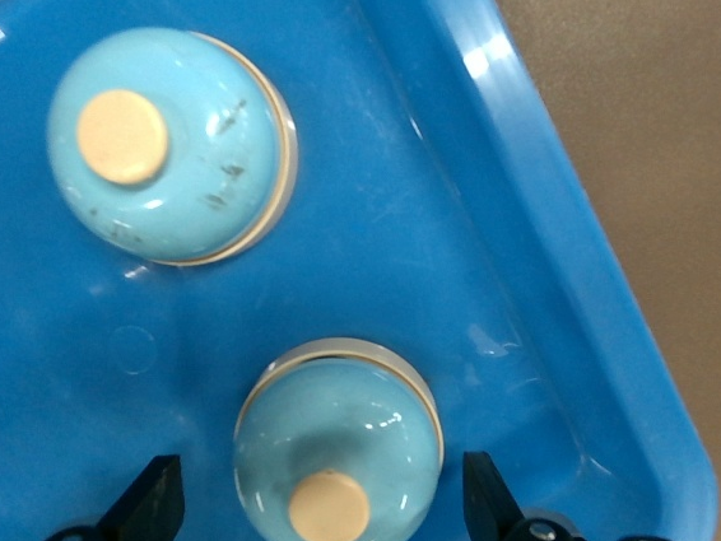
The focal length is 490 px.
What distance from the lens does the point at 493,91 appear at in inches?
4.63

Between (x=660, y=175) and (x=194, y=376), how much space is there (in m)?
0.158

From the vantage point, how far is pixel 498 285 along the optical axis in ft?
0.494

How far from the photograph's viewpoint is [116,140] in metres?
0.107

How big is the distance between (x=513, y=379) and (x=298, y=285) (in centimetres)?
7.4

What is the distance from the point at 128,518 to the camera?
11.3cm

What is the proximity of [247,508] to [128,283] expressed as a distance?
0.079 metres

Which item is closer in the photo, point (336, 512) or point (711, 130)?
point (336, 512)

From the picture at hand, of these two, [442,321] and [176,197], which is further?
[442,321]

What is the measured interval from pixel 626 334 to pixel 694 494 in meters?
0.049

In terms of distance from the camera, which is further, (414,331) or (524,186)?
(414,331)

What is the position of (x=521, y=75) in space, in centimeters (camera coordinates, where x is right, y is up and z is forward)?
(3.8, 4.6, 11.7)

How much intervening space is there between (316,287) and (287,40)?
0.074m

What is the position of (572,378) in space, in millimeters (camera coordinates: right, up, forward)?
(60, -31, 140)

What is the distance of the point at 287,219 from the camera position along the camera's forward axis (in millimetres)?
152

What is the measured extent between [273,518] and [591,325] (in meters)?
0.096

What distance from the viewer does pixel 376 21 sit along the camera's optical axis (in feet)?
0.454

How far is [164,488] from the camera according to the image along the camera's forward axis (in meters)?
0.134

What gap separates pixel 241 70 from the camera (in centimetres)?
12.4

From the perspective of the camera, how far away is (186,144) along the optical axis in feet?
0.368

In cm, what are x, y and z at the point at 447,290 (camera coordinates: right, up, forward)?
(2.7, -0.6, 15.3)
